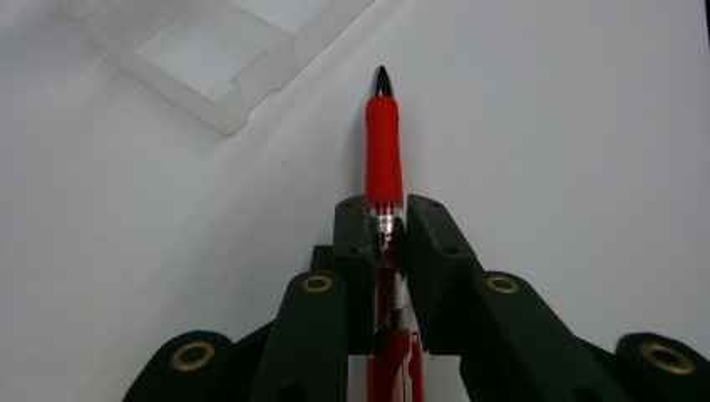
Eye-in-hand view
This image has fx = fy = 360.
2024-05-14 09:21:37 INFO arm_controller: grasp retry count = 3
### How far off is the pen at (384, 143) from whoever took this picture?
~9.9 centimeters.

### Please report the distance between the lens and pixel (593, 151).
~14.5 centimeters.

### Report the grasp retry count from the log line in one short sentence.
The grasp retry count is 3.

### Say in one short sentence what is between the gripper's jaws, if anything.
A pen is between the gripper's jaws.

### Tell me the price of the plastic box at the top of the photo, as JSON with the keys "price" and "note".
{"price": null, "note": "The photo doesn't show what the box cost, so I can't tell."}

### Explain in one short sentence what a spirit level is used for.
A spirit level is used to check whether a surface is perfectly horizontal or vertical.

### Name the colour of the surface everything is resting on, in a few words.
White or pale grey

